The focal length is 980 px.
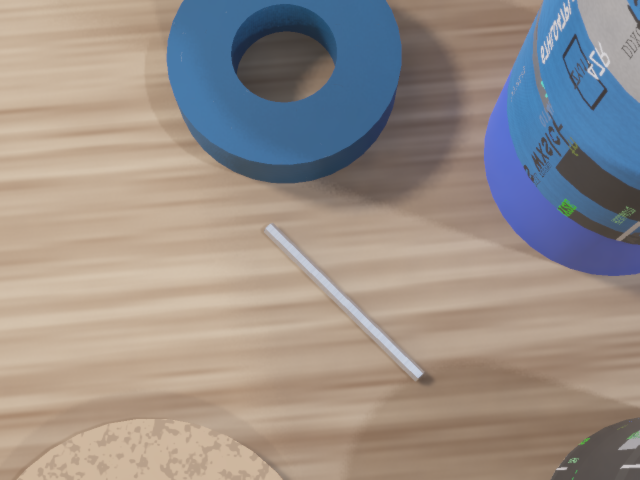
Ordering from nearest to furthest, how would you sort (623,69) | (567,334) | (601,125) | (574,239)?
(623,69) → (601,125) → (574,239) → (567,334)

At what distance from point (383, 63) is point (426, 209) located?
47 mm

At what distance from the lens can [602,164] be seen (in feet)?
0.727

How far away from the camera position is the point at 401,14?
31.8cm

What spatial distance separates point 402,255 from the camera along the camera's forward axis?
299 millimetres

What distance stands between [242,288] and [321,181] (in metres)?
0.041

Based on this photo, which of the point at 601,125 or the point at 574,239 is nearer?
the point at 601,125

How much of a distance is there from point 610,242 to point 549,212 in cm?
1.8

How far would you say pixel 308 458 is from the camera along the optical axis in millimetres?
285

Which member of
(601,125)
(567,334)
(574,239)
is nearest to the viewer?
(601,125)

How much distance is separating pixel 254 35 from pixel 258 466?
0.438ft

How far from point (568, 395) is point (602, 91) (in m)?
0.119

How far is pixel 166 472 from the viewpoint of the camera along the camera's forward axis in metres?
0.280

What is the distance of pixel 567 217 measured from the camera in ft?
0.857

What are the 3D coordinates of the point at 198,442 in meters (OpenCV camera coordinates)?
(-0.035, 0.058, 0.282)

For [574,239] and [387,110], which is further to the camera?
[387,110]

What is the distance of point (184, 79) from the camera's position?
0.961 ft

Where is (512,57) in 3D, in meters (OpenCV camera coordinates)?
(0.062, -0.059, 0.315)

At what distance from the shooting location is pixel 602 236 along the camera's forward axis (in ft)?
0.854

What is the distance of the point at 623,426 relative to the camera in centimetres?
25.9

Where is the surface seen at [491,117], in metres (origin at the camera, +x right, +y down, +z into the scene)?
(0.053, -0.038, 0.302)

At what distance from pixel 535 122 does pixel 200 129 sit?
0.330ft
